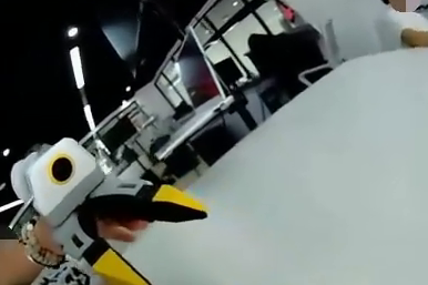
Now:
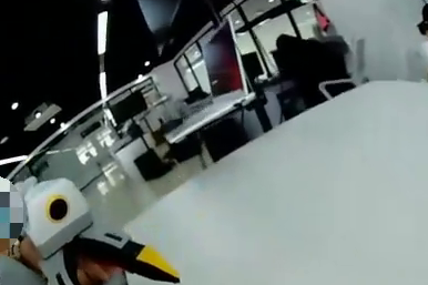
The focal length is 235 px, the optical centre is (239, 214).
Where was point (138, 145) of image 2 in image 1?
[135, 169]
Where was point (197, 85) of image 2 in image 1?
[182, 100]
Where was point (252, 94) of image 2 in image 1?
[230, 97]
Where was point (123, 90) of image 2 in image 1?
[110, 118]
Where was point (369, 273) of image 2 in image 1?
[371, 249]
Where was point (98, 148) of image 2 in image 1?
hidden
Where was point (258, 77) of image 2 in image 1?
[239, 80]
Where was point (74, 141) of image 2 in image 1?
hidden
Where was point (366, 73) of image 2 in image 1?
[342, 54]
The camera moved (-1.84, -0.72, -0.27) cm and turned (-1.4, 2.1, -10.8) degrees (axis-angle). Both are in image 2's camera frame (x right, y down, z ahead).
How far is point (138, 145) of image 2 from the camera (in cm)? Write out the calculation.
In image 1: (135, 169)
Lens distortion: too large to triangulate
Estimated depth ≈ 330.9 cm
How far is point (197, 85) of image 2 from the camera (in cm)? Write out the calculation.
In image 1: (182, 100)
Lens distortion: too large to triangulate
Estimated depth ≈ 432.3 cm
